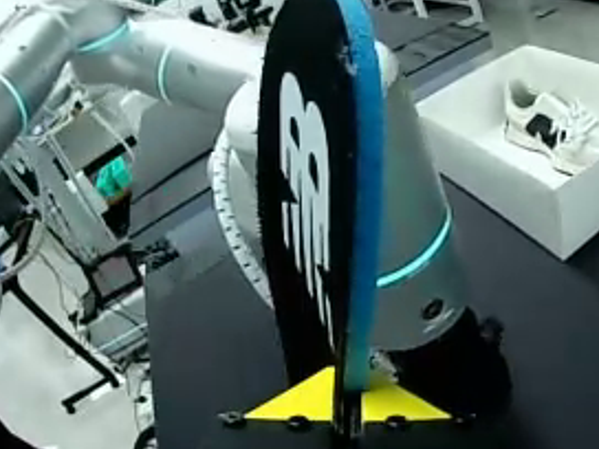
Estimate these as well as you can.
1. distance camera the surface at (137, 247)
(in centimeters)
Somewhere near 132.0cm.
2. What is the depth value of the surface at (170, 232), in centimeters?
About 131.9cm from the camera.
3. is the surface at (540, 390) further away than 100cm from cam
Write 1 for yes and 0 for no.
0
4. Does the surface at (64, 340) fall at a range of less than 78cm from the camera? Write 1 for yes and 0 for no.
0
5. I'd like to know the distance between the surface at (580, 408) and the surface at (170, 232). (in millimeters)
Estimated: 1143mm.
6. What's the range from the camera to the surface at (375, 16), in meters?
The camera is 1.938m from the surface at (375, 16).
